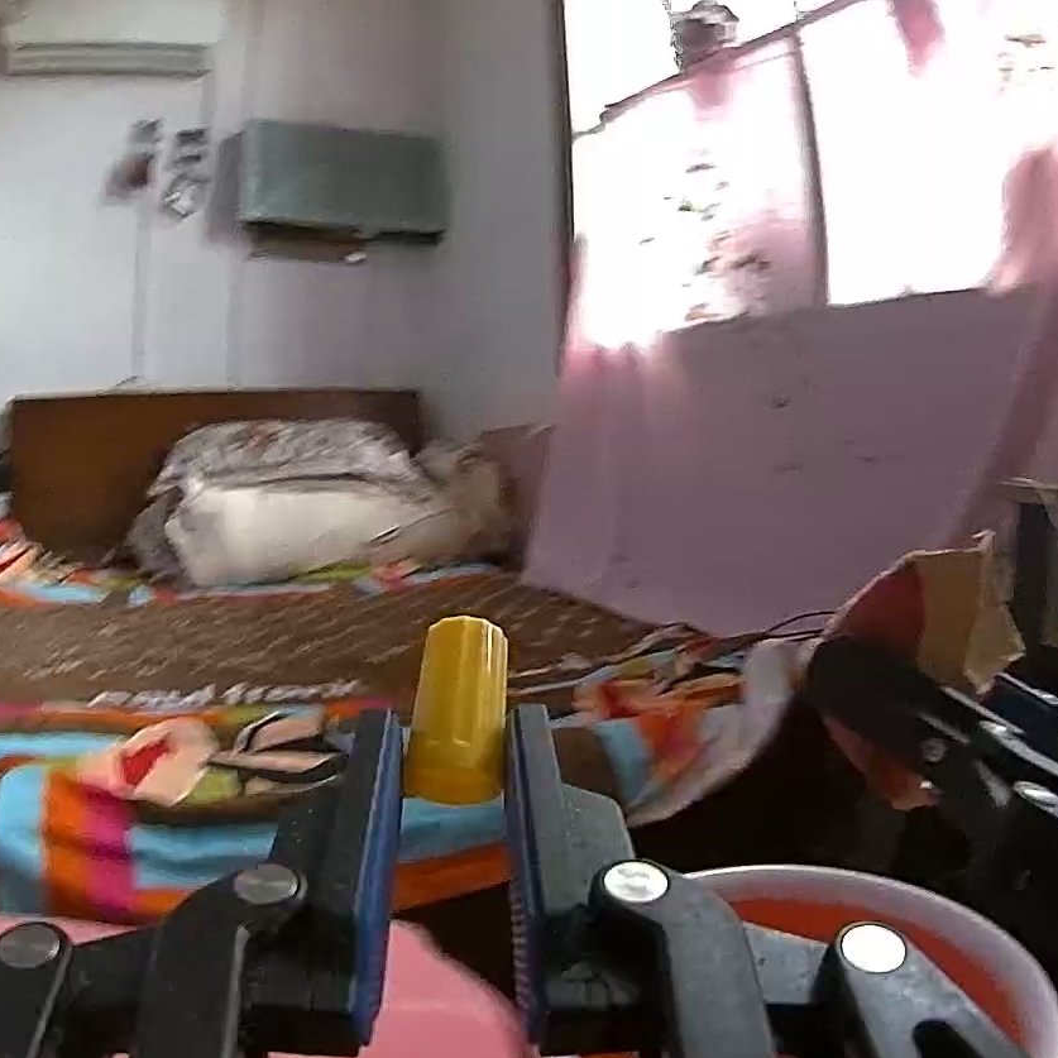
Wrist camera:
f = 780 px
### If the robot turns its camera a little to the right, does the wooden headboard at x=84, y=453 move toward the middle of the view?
No

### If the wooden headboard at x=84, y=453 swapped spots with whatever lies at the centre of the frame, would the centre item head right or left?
Left

